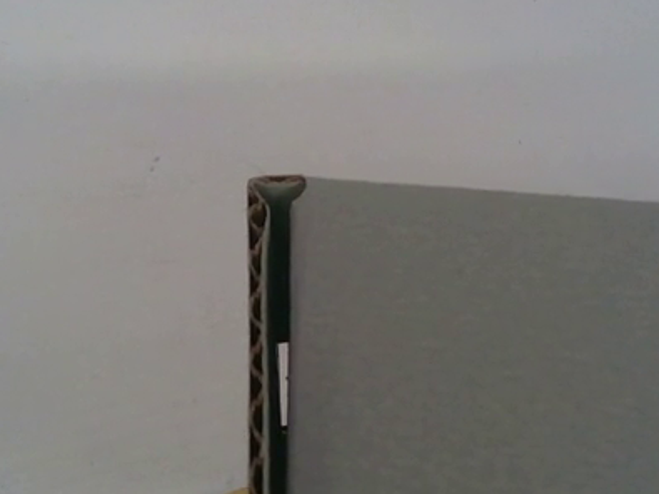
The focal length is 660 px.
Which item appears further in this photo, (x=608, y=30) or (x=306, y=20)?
(x=608, y=30)

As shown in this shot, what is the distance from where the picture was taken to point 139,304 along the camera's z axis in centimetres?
19.8

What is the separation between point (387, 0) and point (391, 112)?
2.27 inches

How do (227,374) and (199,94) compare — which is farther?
(199,94)

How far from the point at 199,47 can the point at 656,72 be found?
0.220 meters

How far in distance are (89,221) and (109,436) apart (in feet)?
0.222

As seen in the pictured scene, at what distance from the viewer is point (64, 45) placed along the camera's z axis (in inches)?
8.93

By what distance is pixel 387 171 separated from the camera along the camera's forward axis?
9.81 inches

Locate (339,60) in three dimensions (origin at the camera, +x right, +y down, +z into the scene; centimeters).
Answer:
(0.4, -7.3, 26.4)

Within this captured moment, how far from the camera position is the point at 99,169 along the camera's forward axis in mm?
212

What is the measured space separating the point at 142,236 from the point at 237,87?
0.231ft

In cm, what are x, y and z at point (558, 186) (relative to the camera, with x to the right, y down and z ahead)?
(9.3, -2.5, 27.4)

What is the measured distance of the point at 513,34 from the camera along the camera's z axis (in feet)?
0.992

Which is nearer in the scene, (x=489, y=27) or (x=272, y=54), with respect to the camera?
(x=272, y=54)

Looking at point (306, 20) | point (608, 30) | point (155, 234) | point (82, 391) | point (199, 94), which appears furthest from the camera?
point (608, 30)

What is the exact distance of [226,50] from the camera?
0.248 meters

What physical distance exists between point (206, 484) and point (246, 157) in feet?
0.364

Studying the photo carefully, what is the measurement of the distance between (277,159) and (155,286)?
0.065 m

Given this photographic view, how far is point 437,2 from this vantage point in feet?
0.970

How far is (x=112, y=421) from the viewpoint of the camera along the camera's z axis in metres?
0.182

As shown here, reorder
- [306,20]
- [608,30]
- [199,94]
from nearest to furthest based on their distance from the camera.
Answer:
[199,94] < [306,20] < [608,30]

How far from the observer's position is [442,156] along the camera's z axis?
0.261 m

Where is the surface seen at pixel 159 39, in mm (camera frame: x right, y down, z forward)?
(-63, -76, 241)
